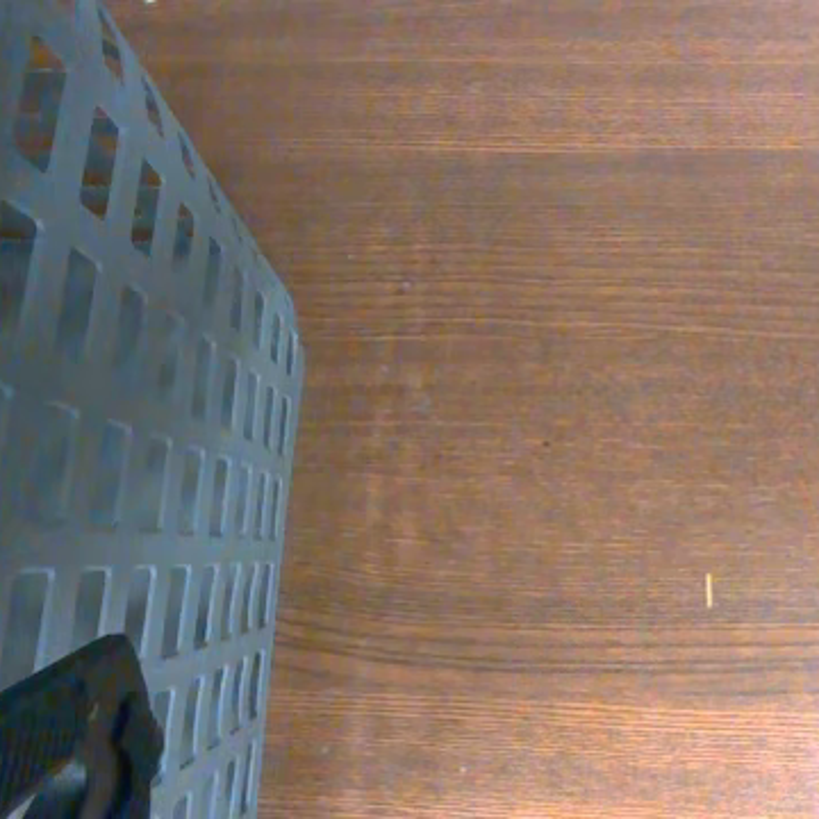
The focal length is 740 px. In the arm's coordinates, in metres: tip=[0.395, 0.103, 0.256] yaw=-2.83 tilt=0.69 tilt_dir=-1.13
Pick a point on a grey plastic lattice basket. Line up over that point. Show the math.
Grey plastic lattice basket: pixel (80, 524)
Spot straight below the gripper: (569, 609)
Gap right in the image ≈ -0.108 m
Gap up in the image ≈ 0.023 m
Image right, in the arm's axes = (cos(yaw), sin(yaw)) = (cos(-2.83), sin(-2.83)) = (-0.952, -0.307)
Image up, in the arm's axes = (-sin(yaw), cos(yaw)) = (0.307, -0.952)
Move = gap right × image right + gap up × image up = -0.108 × (-0.952, -0.307) + 0.023 × (0.307, -0.952) = (0.110, 0.011) m
New position = tip + move = (0.395, 0.103) + (0.110, 0.011) = (0.505, 0.114) m
Distance to move = √(0.110² + 0.011²) = 0.111 m
Lined up before moving (within 0.02 m)? 0.111 ≥ 0.02, so no
